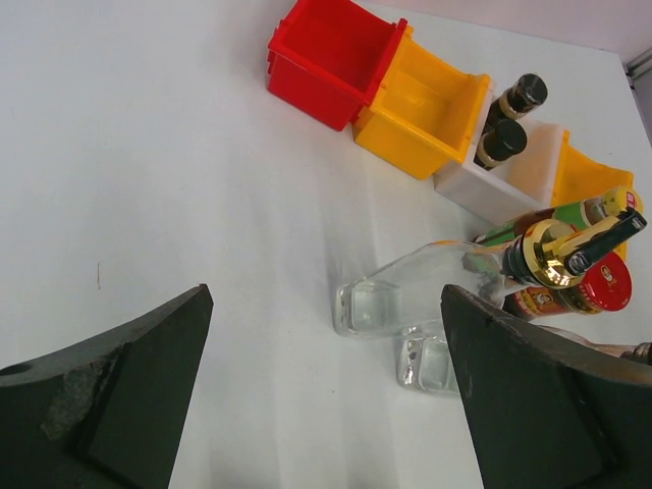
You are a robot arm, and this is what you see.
Query: Before grasping the red-lidded jar, should you move the gripper right? Reply YES or NO.
Result: YES.
Query: Approach-axis distance from fingertips to the red-lidded jar, please. Tell me briefly.
Result: Close to 0.127 m.
Query: Along the gripper's pointing direction, would the dark bottle at x=505, y=140 lie beyond a 0.5 m advance? Reply YES or NO.
Result: NO.
Query: Left of the end effector or right of it, where's the dark bottle at x=505, y=140? Tell me briefly.
Result: Looks like right.
